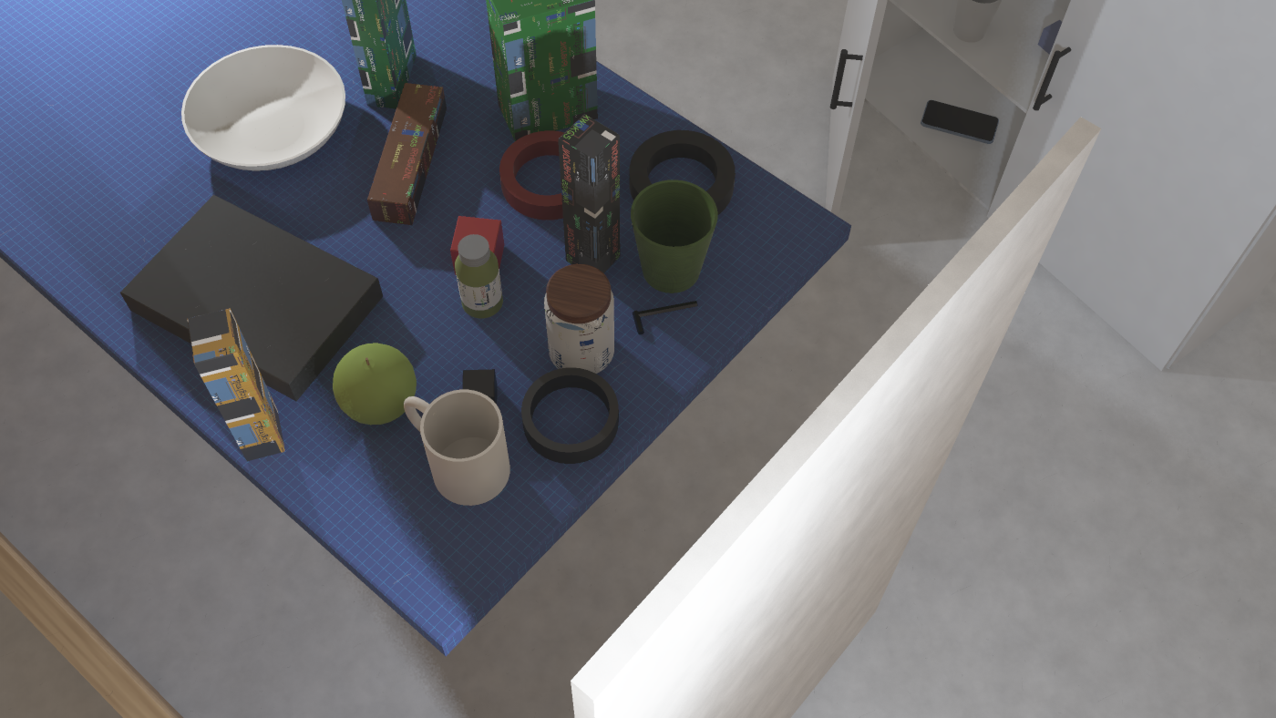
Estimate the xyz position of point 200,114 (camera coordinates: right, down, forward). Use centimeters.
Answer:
(-48.4, -27.1, 143.7)

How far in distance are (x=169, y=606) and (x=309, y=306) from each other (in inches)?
38.36

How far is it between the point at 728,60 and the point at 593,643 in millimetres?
1272

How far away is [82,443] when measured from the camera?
7.226 feet

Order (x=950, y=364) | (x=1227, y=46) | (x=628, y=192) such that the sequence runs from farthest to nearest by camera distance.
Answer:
(x=1227, y=46), (x=628, y=192), (x=950, y=364)

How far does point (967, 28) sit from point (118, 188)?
1506 mm

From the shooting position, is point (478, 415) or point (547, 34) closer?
point (478, 415)

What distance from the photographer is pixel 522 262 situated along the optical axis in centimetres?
136.3

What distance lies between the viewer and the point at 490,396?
4.082ft

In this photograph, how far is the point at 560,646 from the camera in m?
2.025

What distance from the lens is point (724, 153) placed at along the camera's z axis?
4.635ft

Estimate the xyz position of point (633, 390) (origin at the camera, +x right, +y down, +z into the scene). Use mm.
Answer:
(-4, 31, 1284)

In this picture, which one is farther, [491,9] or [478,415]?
[491,9]

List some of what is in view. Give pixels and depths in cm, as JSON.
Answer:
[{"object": "jar", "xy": [580, 318], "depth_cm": 119.9}, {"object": "box", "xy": [407, 154], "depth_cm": 139.2}]

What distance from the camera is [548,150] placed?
4.704ft

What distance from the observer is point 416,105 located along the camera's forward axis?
4.686 ft

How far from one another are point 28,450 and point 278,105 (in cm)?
105.3

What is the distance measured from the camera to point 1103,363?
90.80 inches
